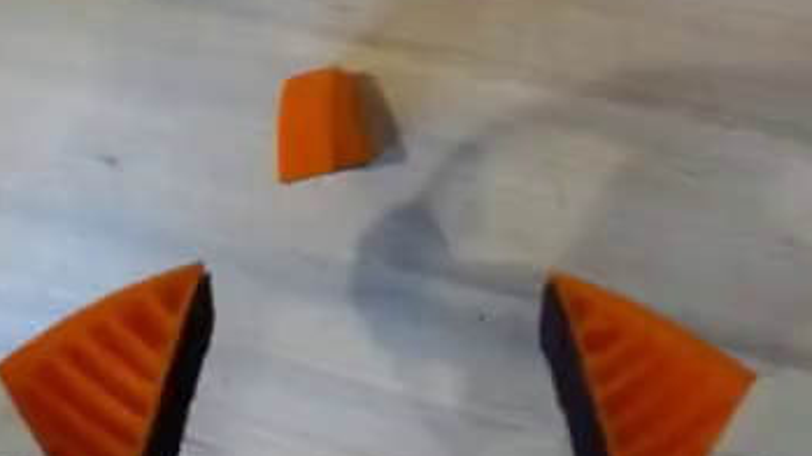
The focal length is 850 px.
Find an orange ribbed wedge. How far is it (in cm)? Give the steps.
Pixel: (322, 122)
Opposite edges: (277, 132), (361, 113)
Span in pixels = sqrt((361 - 277)^2 + (132 - 113)^2) = 86 px
True span: about 3.5 cm
Depth = focal length * true span / span in pixels = 850 * 3.5 / 86 = 34.6 cm
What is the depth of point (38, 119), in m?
0.40
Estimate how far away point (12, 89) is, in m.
0.40
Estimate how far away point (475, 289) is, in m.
0.38
